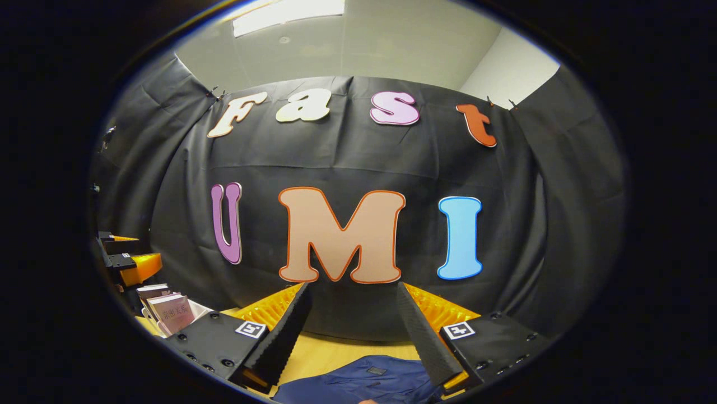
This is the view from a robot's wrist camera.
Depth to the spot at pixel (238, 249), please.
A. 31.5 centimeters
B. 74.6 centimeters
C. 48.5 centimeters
C
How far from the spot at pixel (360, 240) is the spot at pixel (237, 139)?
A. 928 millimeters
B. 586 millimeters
B
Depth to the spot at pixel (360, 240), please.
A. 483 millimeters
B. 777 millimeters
A
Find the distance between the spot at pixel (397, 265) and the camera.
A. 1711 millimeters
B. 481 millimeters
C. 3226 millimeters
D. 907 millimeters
B
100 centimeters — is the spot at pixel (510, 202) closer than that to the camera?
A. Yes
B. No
A
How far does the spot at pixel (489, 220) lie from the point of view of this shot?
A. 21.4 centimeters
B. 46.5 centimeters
B
